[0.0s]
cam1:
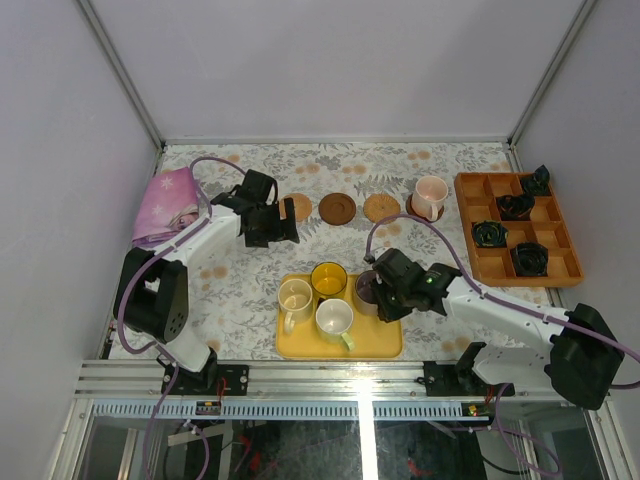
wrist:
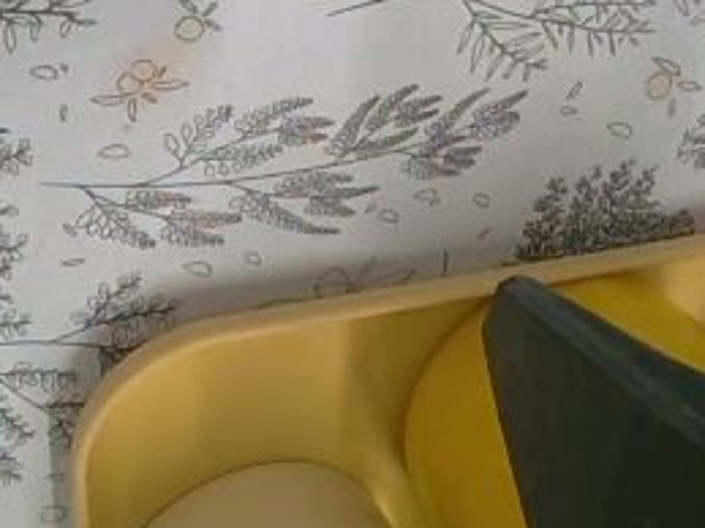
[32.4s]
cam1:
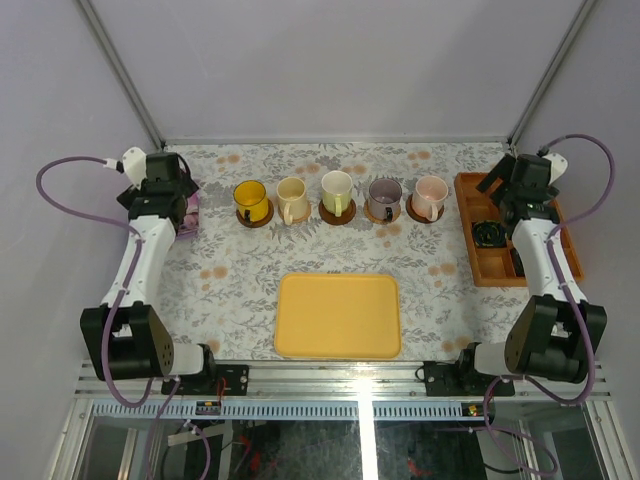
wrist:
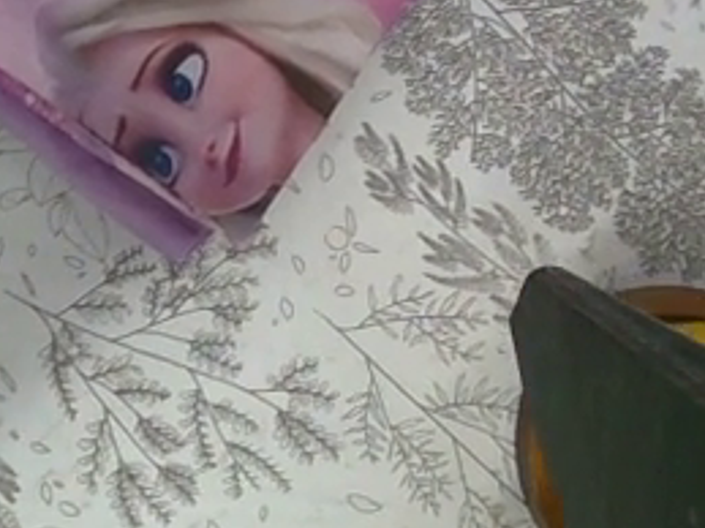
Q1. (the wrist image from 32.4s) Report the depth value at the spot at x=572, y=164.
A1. 382 mm

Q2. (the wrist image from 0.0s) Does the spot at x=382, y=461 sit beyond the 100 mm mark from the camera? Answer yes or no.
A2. yes

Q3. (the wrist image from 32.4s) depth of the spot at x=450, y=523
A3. 367 mm

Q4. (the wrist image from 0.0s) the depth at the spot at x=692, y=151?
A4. 285 mm

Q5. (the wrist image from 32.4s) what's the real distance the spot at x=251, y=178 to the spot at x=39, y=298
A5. 78 mm

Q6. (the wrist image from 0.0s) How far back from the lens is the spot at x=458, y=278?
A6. 261 mm

